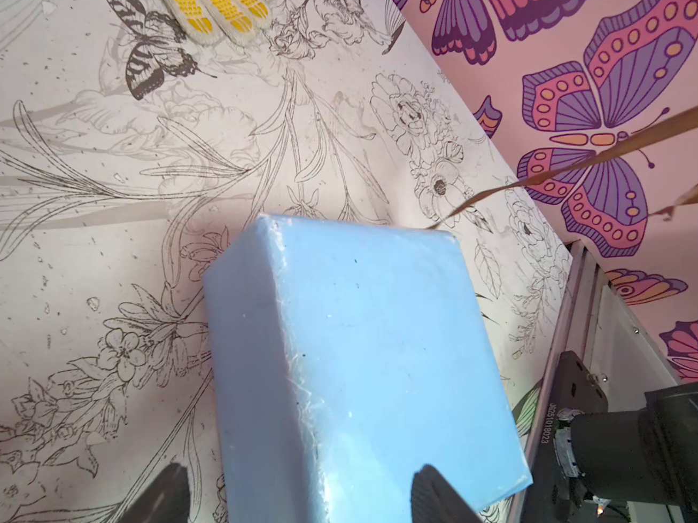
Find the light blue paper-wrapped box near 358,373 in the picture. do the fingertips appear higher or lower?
lower

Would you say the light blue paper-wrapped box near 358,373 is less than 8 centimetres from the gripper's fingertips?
yes

